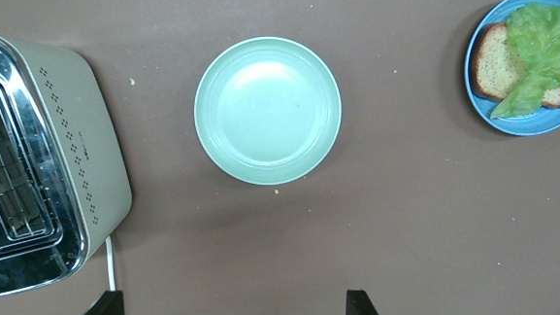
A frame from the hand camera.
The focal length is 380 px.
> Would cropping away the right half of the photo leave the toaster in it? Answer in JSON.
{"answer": "yes"}
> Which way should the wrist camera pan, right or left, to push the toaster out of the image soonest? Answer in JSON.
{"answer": "right"}
